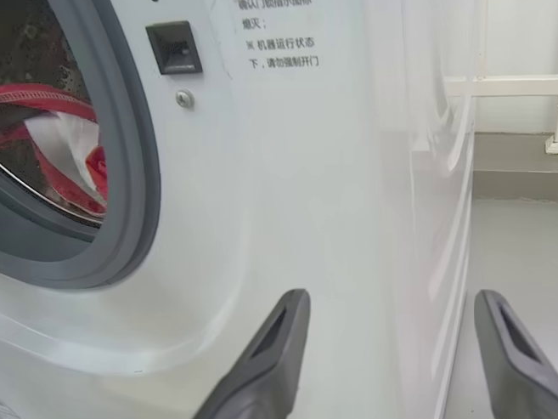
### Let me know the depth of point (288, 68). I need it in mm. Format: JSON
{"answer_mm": 162}

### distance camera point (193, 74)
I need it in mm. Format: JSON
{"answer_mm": 207}

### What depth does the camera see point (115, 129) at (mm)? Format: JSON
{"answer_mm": 245}

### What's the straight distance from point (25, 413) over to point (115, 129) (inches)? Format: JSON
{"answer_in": 18.5}

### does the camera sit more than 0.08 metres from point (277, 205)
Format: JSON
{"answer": true}

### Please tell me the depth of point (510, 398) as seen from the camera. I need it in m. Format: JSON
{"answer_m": 0.069}

